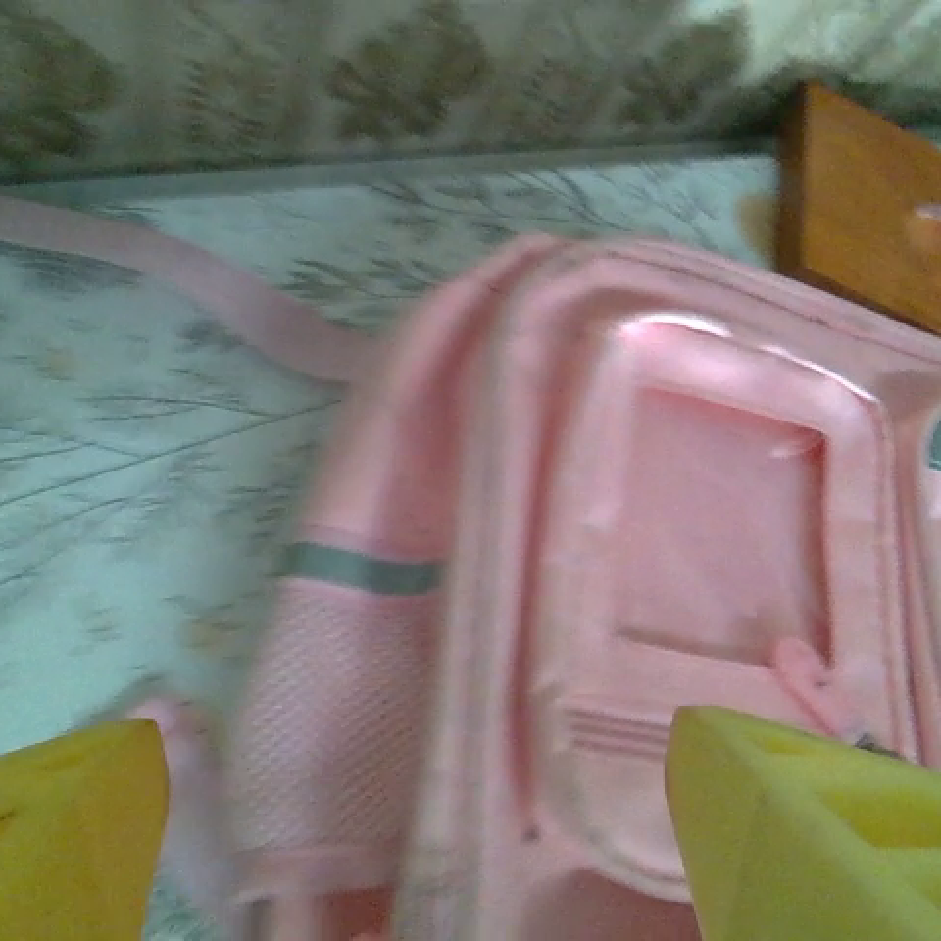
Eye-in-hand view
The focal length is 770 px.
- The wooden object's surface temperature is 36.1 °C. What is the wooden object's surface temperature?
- The wooden object's surface temperature is 36.1 °C.
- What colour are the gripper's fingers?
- The gripper's fingers are yellow.
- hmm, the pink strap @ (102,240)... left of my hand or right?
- Left.
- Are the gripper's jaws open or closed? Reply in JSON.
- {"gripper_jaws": "open"}
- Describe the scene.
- A pink backpack with a mesh side pocket and a framed front panel lies on a pale surface with a branch-like pattern. A brown wooden object is at the upper right, and patterned material runs along the back. Two yellow gripper fingers reach in from the bottom of the view.
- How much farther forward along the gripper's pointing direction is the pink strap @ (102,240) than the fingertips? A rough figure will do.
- 8 in.
